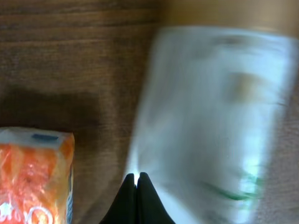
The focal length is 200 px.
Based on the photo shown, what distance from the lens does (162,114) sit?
115 millimetres

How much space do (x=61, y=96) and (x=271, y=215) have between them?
0.517 feet

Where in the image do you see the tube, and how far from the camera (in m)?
(219,118), 0.120 m

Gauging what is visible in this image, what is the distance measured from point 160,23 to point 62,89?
61 mm

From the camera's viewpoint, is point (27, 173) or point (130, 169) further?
point (130, 169)

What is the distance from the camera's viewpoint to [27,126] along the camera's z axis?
10.5 centimetres

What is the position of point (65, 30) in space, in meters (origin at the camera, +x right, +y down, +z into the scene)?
(-0.042, -0.040, 0.098)

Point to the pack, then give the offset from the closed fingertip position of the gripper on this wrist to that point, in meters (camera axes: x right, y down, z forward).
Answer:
(7, 177), offset (-0.056, -0.005, -0.011)

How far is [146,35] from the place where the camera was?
0.104 metres

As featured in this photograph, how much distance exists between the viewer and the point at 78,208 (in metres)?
0.120

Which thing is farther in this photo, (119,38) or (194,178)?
(194,178)

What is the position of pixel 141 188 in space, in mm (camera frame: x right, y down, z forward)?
(-3, 30, 78)

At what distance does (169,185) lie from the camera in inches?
4.90

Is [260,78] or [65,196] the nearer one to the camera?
[65,196]

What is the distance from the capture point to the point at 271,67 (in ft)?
0.389

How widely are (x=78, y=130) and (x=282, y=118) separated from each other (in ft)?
0.398

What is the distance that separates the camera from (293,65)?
12.0 cm

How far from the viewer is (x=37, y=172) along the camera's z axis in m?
0.086

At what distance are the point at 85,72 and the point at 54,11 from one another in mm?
32
